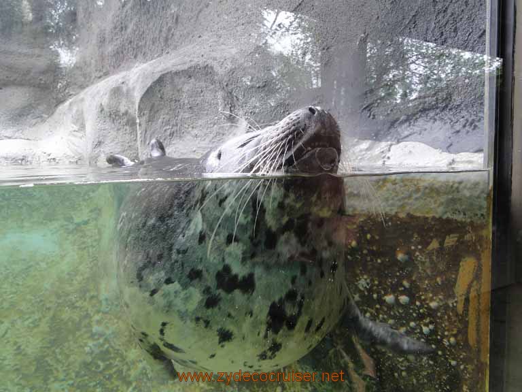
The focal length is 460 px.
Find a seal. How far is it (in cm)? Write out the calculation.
Pixel: (243, 253)
Edge pixels: (145, 348), (338, 158)
Span in pixels = sqrt((338 - 145)^2 + (348 - 158)^2) = 271 px
Real span ≈ 62.0 cm
Distance from the camera = focal length * real span / span in pixels = 460 * 62.0 / 271 = 105.2 cm
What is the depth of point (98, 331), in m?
1.118
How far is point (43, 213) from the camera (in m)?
1.244
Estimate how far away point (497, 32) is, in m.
1.153
